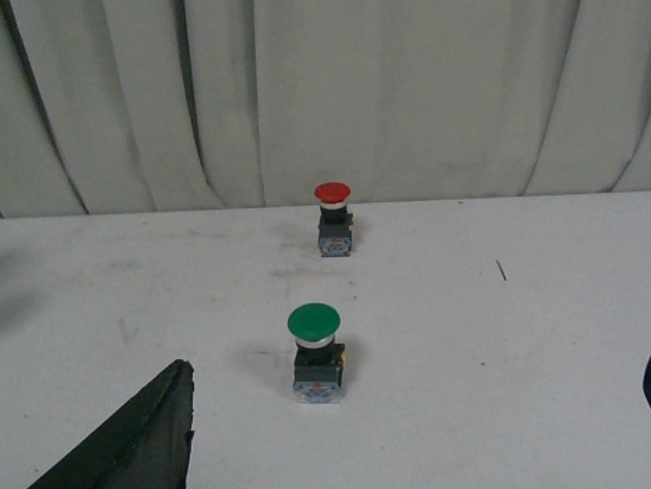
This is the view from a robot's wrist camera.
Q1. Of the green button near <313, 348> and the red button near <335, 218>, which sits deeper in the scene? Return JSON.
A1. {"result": "red button"}

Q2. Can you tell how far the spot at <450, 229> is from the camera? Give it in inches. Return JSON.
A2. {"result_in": 25.3}

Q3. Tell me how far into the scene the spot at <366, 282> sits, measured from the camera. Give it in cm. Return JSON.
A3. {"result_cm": 56.4}

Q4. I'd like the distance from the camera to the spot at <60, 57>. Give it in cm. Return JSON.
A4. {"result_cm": 59.5}

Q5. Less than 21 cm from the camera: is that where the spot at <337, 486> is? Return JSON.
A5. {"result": false}

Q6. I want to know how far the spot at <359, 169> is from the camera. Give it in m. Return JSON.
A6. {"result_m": 0.676}

